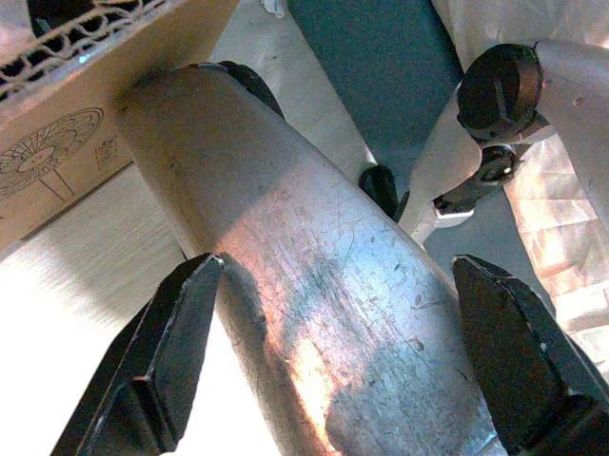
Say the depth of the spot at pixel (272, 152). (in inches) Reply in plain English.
Measured from the camera, the spot at pixel (272, 152) is 5.8in away.
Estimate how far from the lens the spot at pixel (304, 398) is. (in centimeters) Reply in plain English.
Along the camera's viewing axis, the spot at pixel (304, 398) is 9.9cm out.
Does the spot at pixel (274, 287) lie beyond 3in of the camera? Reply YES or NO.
YES
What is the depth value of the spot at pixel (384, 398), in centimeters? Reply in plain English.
Along the camera's viewing axis, the spot at pixel (384, 398) is 9.5cm out.
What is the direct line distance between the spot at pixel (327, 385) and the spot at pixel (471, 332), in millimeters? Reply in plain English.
The segment joining the spot at pixel (327, 385) and the spot at pixel (471, 332) has a length of 38mm.
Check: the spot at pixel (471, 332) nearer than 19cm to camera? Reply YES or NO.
YES
